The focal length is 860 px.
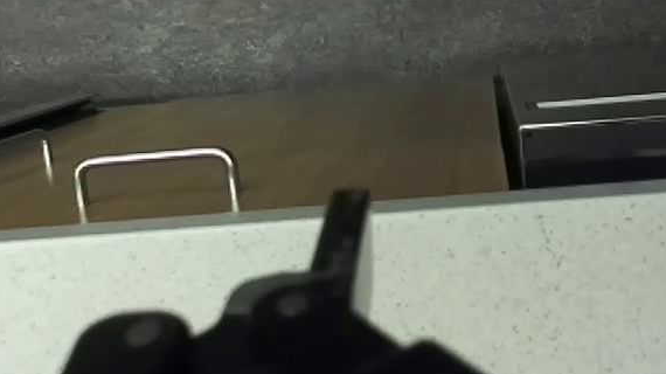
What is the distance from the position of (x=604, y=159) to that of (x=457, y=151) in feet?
0.56

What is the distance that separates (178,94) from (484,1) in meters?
0.50

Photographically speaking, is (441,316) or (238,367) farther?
(441,316)

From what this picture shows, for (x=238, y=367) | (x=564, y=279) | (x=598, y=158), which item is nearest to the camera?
(x=238, y=367)

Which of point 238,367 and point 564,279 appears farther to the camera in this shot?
point 564,279

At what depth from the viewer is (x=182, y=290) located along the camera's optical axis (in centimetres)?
46.8

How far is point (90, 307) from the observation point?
48.0cm

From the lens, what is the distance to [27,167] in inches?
33.48

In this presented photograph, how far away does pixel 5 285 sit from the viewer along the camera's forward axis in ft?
1.59

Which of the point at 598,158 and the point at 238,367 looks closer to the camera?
the point at 238,367

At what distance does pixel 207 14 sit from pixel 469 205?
97.5cm

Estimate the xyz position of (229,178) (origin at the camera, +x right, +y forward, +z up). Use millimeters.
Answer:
(-71, 612, 7)

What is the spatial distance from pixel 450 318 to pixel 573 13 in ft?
2.94

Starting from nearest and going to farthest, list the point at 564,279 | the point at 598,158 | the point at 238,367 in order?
the point at 238,367 < the point at 564,279 < the point at 598,158

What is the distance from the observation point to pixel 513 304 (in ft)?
1.44

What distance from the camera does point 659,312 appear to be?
42.5cm

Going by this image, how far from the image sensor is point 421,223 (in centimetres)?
43.6

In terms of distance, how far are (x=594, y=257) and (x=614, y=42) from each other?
88.8 cm

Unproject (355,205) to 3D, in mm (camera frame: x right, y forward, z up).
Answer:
(4, 151, -3)

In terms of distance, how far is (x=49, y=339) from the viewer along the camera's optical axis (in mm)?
488

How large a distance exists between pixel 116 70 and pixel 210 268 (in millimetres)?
987

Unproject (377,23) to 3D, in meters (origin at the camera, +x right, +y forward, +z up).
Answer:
(0.069, 1.285, 0.248)

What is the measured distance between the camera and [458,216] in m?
0.43
